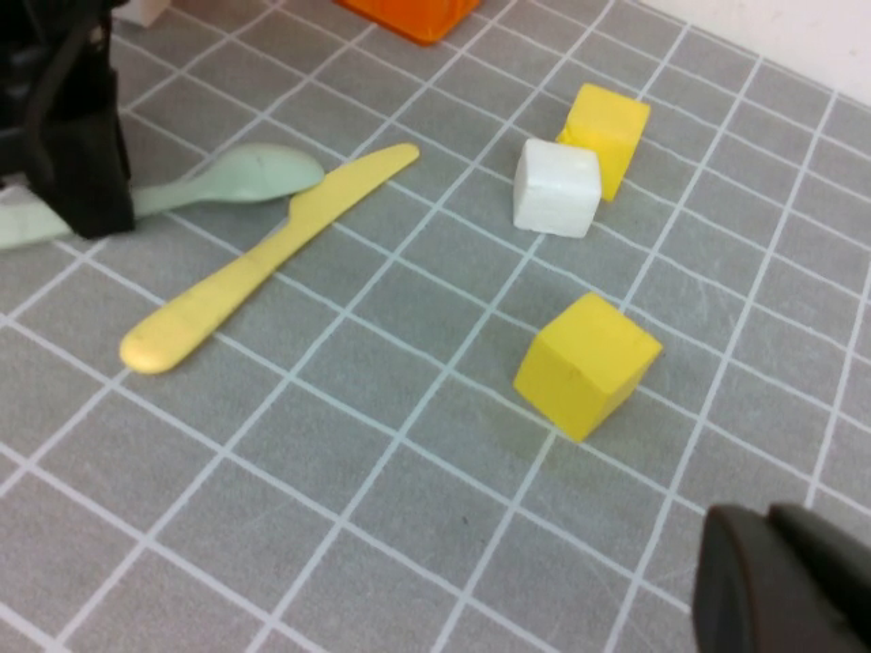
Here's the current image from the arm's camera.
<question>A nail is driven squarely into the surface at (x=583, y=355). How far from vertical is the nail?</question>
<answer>2°</answer>
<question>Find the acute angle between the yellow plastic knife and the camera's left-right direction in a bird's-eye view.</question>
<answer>58°</answer>
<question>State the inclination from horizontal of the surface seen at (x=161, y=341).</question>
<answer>10°</answer>
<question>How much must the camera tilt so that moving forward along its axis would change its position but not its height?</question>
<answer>51°</answer>
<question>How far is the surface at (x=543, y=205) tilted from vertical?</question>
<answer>4°</answer>
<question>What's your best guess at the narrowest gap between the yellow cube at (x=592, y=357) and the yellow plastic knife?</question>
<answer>0.105m</answer>
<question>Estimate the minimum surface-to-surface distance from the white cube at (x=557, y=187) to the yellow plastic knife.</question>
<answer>0.050m</answer>
